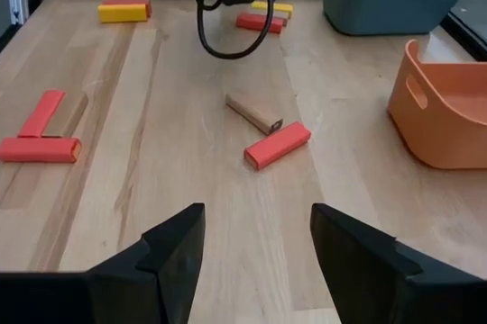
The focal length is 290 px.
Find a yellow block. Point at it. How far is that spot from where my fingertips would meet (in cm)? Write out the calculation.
Where the fingertips would meet: at (261, 213), depth ≈ 10.9 cm
Yellow block: at (114, 13), depth ≈ 47.2 cm
Ahead = object depth - fingertip depth = 47.2 - 10.9 = 36.3 cm
Right of the fingertips ≈ -20.4 cm
Down from the fingertips ≈ -26.5 cm
Distance = √(ahead² + right² + down²) = √(36.3² + (-20.4)² + (-26.5)²) = 49.4 cm
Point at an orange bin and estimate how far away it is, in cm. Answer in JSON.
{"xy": [473, 125], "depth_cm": 24.3}
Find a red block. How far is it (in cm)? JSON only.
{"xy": [248, 21], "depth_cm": 47.8}
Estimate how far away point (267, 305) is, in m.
0.221
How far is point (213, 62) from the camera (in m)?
0.419
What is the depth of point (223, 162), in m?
0.306
